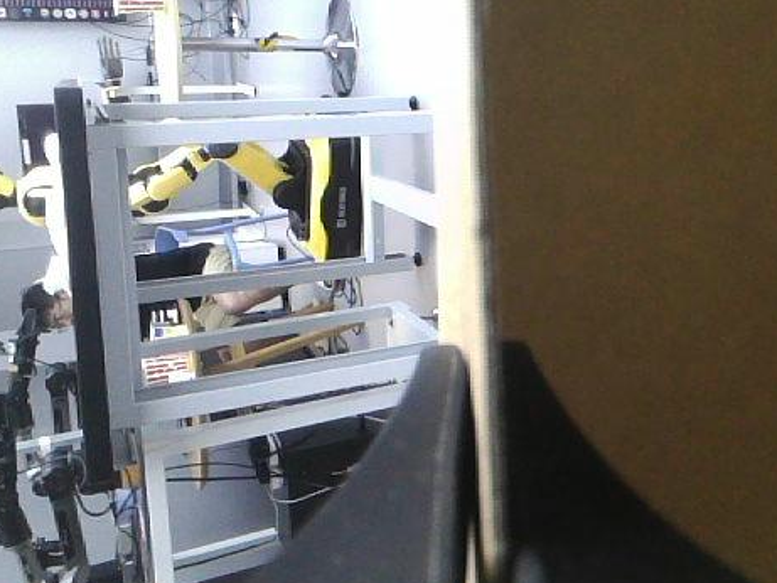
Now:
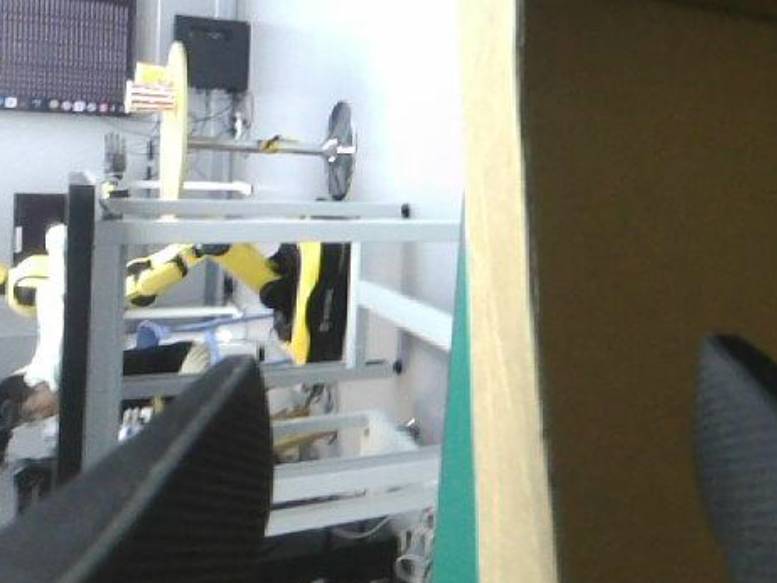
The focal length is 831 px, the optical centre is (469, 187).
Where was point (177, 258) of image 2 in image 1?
[185, 162]
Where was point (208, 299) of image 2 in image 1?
[223, 202]
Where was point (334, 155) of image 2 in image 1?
[336, 51]
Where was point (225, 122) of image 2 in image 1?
[221, 22]
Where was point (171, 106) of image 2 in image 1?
[161, 6]
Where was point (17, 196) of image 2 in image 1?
[19, 107]
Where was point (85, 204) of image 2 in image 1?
[73, 109]
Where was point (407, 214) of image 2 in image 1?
[415, 107]
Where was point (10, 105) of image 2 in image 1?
[0, 15]
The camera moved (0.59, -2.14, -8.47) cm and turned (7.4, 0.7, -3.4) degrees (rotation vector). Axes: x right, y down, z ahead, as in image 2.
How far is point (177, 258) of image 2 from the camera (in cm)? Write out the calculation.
Same point in image 1: (185, 162)
Lens distortion: small
With the camera's turn undone = (185, 162) rotated by (-7.4, -0.7, 3.4) degrees = (171, 252)
Parallax in x = 171 − 177 = -6 px, too small to triangulate
Depth ≈ 341.7 cm
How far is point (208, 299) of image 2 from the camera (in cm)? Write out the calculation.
Same point in image 1: (223, 202)
Lens distortion: small
With the camera's turn undone = (223, 202) rotated by (-7.4, -0.7, 3.4) degrees = (206, 295)
Parallax in y = 295 − 299 = -4 px, too small to triangulate
Depth ≈ 542.2 cm
